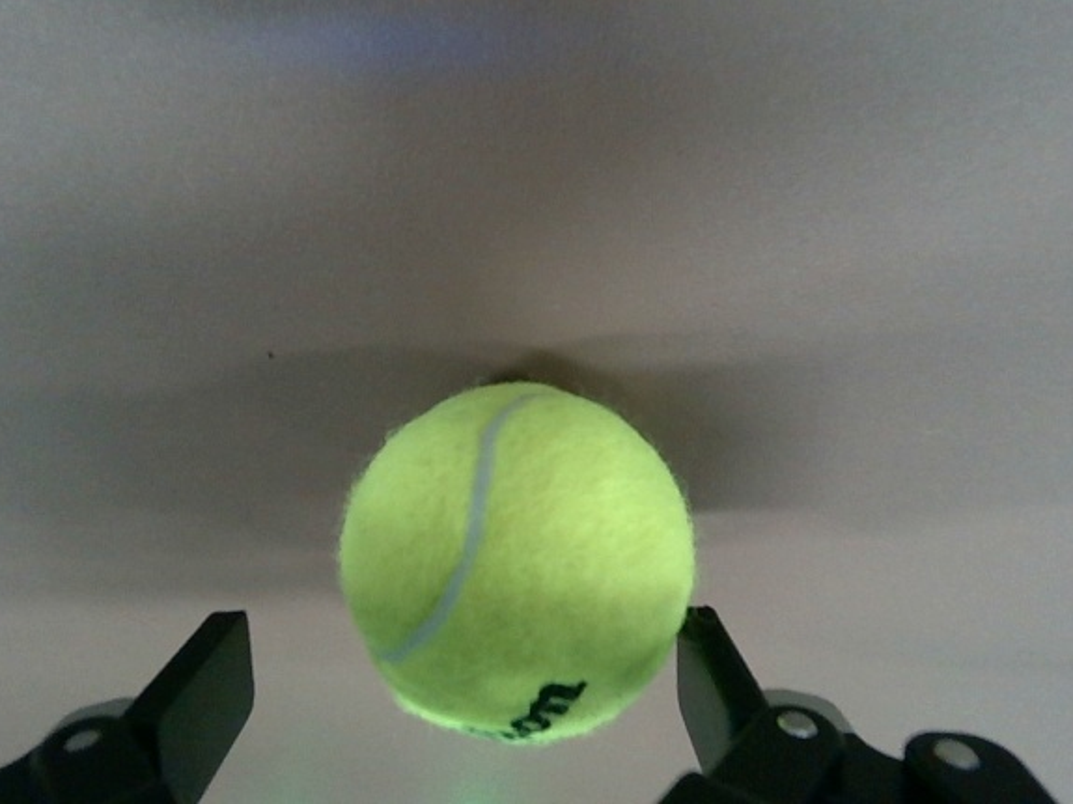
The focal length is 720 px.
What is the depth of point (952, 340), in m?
0.14
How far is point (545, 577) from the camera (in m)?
0.11
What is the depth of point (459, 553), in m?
0.12
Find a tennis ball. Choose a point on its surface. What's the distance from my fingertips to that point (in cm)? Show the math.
Where the fingertips would meet: at (464, 622), depth: about 16.4 cm
Tennis ball: at (517, 547), depth: about 11.4 cm
Forward = object depth - fingertip depth = 11.4 - 16.4 = -5.0 cm
Right of the fingertips: about 1.2 cm
Down from the fingertips: about -3.0 cm
Straight-line distance = sqrt(forward^2 + right^2 + down^2) = sqrt((-5.0)^2 + 1.2^2 + (-3.0)^2) = 6.0 cm
